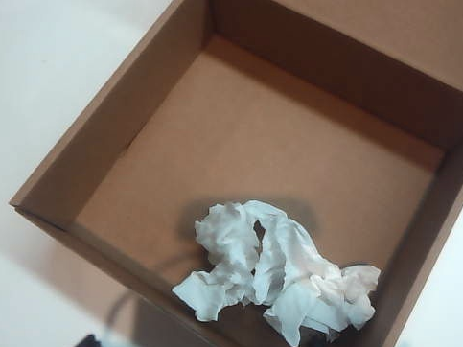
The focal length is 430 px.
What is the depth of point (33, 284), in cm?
28.3
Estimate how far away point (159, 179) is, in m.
0.299
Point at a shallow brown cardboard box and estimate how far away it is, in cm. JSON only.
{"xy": [330, 86], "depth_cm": 30.8}
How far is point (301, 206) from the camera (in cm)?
28.9
